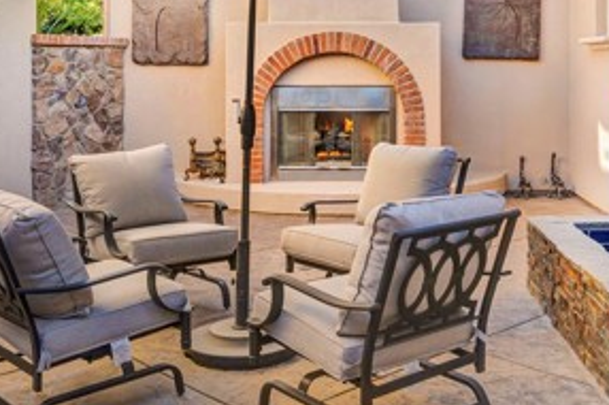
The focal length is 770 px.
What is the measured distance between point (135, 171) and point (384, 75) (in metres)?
4.10

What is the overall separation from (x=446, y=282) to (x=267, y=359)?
4.19 ft

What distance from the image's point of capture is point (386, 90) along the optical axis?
346 inches

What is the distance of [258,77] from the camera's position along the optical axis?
8648 millimetres

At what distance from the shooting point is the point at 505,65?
9.49 meters

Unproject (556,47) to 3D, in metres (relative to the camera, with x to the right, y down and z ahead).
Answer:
(3.20, -1.95, 9.38)

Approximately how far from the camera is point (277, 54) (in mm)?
8631

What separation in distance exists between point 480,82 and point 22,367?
7317mm

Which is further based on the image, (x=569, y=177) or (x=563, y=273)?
(x=569, y=177)

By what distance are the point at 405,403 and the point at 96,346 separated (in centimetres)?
141

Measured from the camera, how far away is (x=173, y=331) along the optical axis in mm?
4840

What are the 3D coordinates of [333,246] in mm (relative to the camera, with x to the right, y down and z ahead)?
(196, 270, 5060)

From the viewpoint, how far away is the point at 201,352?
4.24 m

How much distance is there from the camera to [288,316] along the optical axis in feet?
11.5

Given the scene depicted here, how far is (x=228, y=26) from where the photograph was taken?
28.8 ft

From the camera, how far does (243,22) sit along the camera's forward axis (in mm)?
8940

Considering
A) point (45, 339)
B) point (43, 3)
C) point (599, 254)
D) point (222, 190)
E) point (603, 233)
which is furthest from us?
point (43, 3)

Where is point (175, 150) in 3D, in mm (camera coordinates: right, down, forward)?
(-1614, -686, 9891)

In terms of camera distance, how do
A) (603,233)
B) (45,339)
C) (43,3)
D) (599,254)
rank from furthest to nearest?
(43,3), (603,233), (599,254), (45,339)

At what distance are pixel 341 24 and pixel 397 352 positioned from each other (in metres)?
6.00

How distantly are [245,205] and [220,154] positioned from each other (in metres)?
5.15

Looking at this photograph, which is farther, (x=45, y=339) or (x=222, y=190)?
(x=222, y=190)

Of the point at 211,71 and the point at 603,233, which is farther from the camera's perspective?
the point at 211,71
